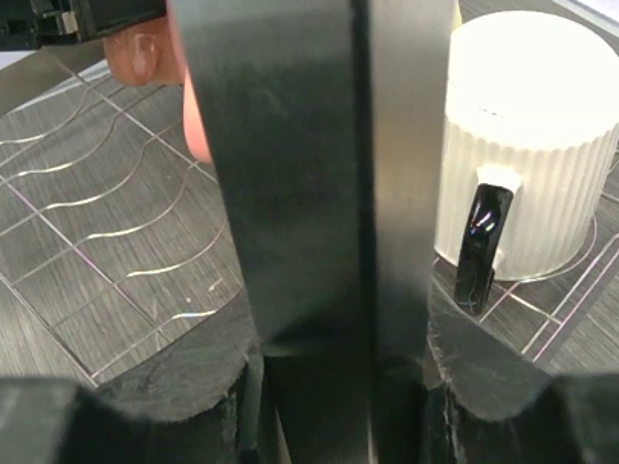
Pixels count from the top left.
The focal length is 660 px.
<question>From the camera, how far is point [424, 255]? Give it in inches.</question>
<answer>I'd estimate 2.9 inches.</answer>
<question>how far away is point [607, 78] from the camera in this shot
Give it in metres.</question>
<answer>0.254 metres from the camera.</answer>
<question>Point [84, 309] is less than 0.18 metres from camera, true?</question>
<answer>no</answer>
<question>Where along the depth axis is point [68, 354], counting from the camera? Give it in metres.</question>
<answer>Somewhere near 0.372 metres.</answer>
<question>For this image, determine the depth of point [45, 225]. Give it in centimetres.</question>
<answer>Somewhere near 43.6 centimetres.</answer>
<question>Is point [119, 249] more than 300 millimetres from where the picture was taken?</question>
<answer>yes</answer>
